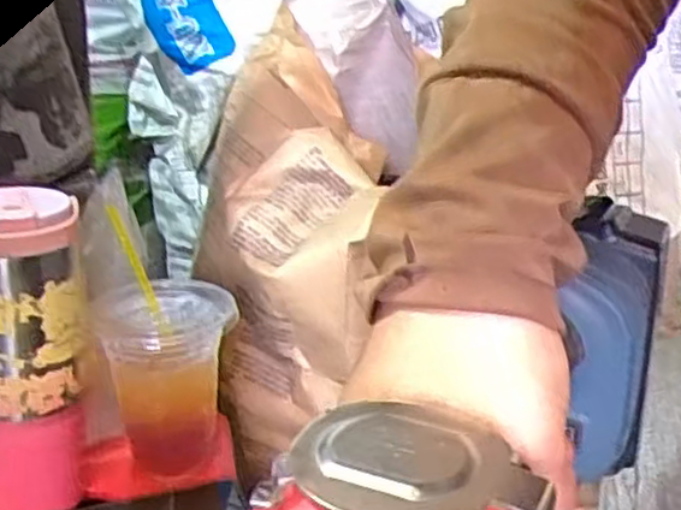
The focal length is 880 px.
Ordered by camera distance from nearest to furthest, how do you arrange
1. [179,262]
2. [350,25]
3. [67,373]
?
1. [67,373]
2. [350,25]
3. [179,262]

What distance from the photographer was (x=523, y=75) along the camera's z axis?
26.0cm

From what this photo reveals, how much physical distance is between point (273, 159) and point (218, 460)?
0.313 meters

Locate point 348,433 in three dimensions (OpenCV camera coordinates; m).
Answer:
(0.002, 0.043, 0.214)

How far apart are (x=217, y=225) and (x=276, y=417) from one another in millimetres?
204

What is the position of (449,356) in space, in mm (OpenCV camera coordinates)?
(30, 28, 244)

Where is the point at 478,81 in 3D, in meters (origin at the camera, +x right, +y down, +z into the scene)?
(0.041, -0.052, 0.262)

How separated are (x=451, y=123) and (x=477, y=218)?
35 millimetres

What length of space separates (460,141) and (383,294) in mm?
51

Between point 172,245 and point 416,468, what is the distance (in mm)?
1053

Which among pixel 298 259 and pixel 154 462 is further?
pixel 298 259

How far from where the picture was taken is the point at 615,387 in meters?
0.330

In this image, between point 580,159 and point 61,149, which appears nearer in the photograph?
point 580,159

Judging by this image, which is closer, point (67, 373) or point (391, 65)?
point (67, 373)

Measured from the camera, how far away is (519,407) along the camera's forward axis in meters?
0.236

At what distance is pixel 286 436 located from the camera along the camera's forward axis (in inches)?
34.69

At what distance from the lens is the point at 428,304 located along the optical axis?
251mm

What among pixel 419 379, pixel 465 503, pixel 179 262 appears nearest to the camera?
pixel 465 503

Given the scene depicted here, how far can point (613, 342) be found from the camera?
1.063ft

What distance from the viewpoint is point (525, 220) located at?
246mm

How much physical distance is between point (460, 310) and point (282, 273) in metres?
0.584

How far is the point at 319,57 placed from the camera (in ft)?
3.312

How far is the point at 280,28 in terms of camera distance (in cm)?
99.3
